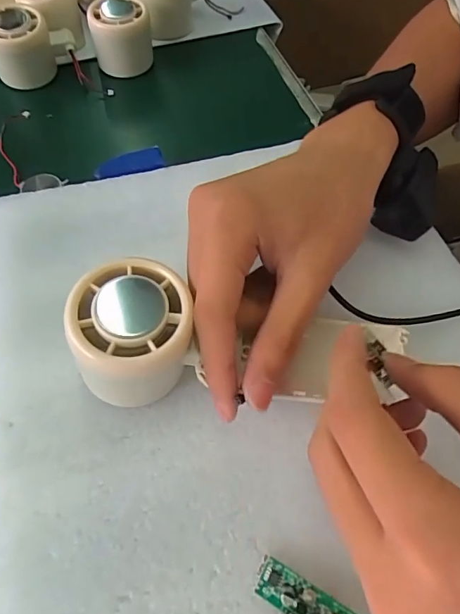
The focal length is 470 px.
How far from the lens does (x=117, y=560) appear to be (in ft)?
0.672

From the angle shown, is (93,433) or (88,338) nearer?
(88,338)

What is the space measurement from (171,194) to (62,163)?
0.159 m

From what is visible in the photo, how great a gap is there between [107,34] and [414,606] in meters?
0.442

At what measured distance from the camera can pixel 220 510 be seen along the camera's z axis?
0.703 feet

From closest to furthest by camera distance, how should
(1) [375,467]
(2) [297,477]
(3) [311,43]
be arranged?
1. (1) [375,467]
2. (2) [297,477]
3. (3) [311,43]

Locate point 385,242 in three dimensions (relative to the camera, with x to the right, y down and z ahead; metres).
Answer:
(0.096, -0.041, 0.287)

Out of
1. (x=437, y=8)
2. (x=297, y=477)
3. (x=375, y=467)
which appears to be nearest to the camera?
(x=375, y=467)

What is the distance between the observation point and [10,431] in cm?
23.4

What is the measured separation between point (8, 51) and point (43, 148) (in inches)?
3.35

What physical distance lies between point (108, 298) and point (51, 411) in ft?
0.236

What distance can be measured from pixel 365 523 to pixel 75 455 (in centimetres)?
13.7

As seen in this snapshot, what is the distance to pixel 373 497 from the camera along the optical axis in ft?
0.467

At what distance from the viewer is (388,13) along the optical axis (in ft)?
2.451

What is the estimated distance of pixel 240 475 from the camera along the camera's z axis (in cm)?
22.3

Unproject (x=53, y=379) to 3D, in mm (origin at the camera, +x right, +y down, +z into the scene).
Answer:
(-90, 36, 247)

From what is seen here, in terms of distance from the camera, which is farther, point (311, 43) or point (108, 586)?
point (311, 43)

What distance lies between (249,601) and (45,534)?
8.7cm

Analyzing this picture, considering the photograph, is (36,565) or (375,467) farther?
(36,565)

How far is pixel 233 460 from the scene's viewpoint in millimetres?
226

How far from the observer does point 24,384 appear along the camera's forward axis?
246mm

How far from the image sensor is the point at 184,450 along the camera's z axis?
228 mm

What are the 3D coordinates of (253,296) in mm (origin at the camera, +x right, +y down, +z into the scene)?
(12, -6, 233)
